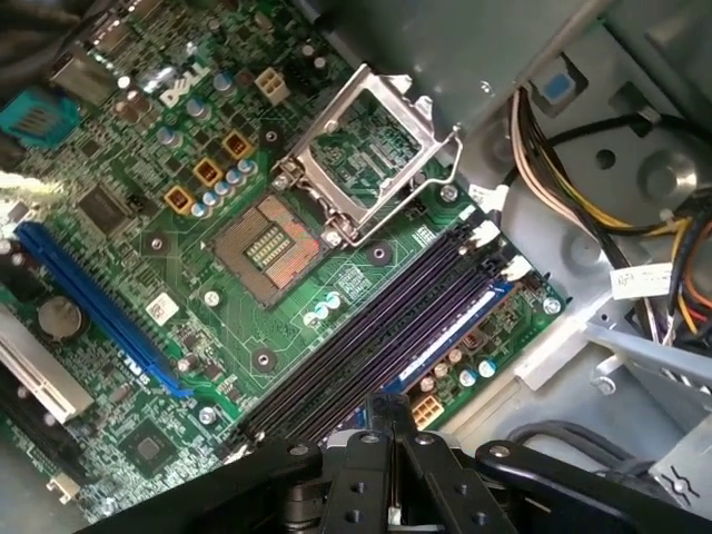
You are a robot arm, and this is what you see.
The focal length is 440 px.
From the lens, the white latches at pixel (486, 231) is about 0.190 m away.
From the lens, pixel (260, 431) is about 0.207 m away.
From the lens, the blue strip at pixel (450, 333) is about 0.185 m away.
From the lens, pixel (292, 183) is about 0.202 m away.
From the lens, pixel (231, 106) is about 0.207 m away.
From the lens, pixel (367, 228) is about 0.207 m away.
